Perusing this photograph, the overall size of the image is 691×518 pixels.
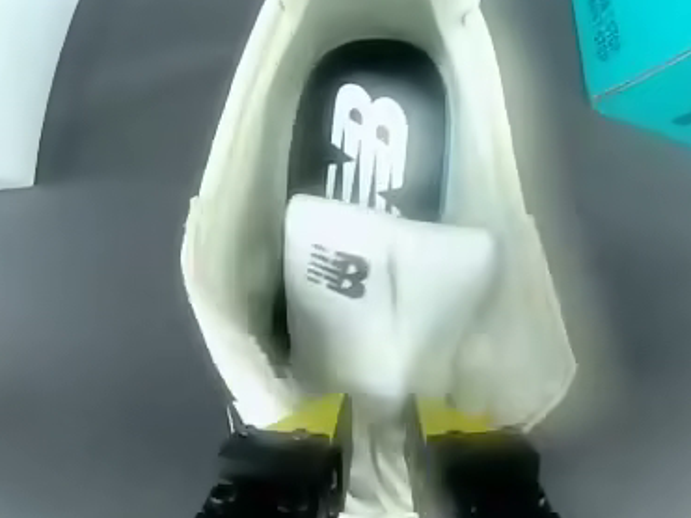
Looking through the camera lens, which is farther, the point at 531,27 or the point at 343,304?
the point at 531,27

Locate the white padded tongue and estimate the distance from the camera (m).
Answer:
[362,289], 0.112 m

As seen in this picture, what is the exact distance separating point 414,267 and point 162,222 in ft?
0.42

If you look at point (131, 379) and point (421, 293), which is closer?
point (421, 293)

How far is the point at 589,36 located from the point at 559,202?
10.5cm

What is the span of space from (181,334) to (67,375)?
0.269ft

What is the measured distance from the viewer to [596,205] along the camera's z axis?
0.19m

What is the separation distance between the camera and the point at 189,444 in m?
0.18

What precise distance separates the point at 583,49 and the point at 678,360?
21.8 cm

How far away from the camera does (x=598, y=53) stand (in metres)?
0.16

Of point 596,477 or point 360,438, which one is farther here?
point 596,477

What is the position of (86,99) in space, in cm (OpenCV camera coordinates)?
(-14.5, -8.4, 16.9)

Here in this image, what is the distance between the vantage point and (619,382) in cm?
19.0

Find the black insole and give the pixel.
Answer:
[375, 133]

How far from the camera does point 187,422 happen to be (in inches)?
6.95

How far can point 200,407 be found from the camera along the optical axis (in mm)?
177

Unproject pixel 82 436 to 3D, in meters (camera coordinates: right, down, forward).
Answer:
(-0.154, 0.103, 0.173)

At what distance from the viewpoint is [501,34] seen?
0.18 meters

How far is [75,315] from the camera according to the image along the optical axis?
172mm
